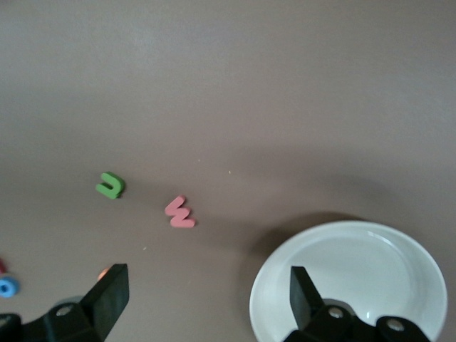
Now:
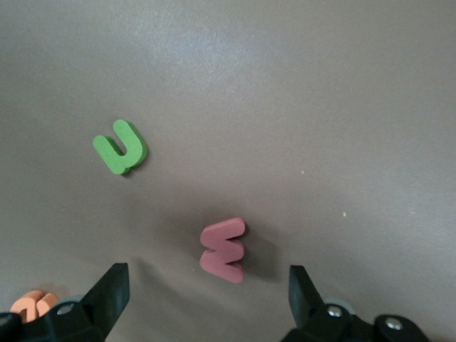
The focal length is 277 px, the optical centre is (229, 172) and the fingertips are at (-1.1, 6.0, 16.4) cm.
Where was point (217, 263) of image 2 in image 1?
[178, 221]
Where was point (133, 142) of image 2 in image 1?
[114, 181]
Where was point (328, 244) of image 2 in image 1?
[229, 190]
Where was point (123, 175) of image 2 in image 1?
[117, 197]
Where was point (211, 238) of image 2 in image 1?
[170, 210]
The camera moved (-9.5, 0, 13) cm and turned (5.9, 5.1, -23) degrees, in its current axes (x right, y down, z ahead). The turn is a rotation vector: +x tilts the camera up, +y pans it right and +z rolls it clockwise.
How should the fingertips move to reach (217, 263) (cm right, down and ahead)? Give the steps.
Same point in image 1: (178, 221)
Lens distortion: small
Corrected for the turn = (178, 221) rotated by (-5.9, -5.1, 23) degrees = (130, 222)
Disparity in x = 130 - 217 = -87 px
Pixels from centre = 130 - 229 = -99 px
Depth = (focal length * move right - pixels from centre * move ahead) / disparity = (277 * (-9.5) - (-99) * 13) / (-87) = (-2631.5 - (-1287)) / (-87) = -1344.5 / (-87) = 15.5 cm
Right of the camera = (x - centre x) * depth / focal length = (217 - 229) * 15.5 / 277 = -0.7 cm
Down from the camera = (y - centre y) * depth / focal length = (263 - 172) * 15.5 / 277 = 5.1 cm
Offset = (right, down, depth) - fingertips = (-0.7, 5.1, 15.5) - (-1.1, 6.0, 16.4) = (0.4, -0.9, -0.9) cm
If I closed now, would that point be between the fingertips? yes
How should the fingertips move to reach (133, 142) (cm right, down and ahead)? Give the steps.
Same point in image 1: (114, 181)
Lens distortion: small
Corrected for the turn = (114, 181) rotated by (-5.9, -5.1, 23) degrees = (85, 157)
Disparity in x = 85 - 133 = -48 px
Pixels from centre = 85 - 229 = -144 px
Depth = (focal length * move right - pixels from centre * move ahead) / disparity = (277 * (-9.5) - (-144) * 13) / (-48) = (-2631.5 - (-1872)) / (-48) = -759.5 / (-48) = 15.8 cm
Right of the camera = (x - centre x) * depth / focal length = (133 - 229) * 15.8 / 277 = -5.5 cm
Down from the camera = (y - centre y) * depth / focal length = (142 - 172) * 15.8 / 277 = -1.7 cm
Offset = (right, down, depth) - fingertips = (-5.5, -1.7, 15.8) - (-1.1, 6.0, 16.4) = (-4.4, -7.7, -0.6) cm
If I closed now, would that point be between the fingertips? no
